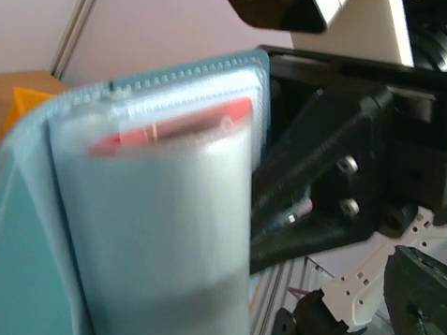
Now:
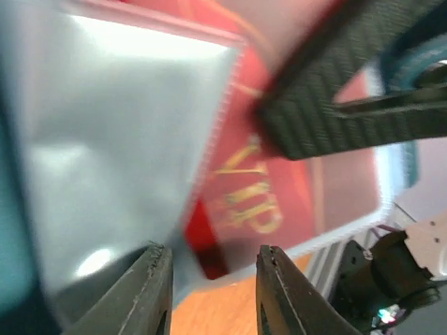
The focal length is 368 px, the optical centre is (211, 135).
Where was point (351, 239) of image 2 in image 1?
[282, 306]
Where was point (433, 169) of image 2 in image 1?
hidden
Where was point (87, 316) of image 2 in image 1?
on the gripper
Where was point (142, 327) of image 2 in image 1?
on the gripper
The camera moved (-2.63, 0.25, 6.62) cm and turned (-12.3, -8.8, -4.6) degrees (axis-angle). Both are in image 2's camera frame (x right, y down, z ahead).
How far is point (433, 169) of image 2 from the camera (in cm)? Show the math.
In image 1: hidden, so can't triangulate
Depth by eye ≈ 70.9 cm
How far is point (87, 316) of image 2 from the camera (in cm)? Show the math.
In image 1: it moves with the camera, so can't triangulate
Depth by eye ≈ 6.1 cm
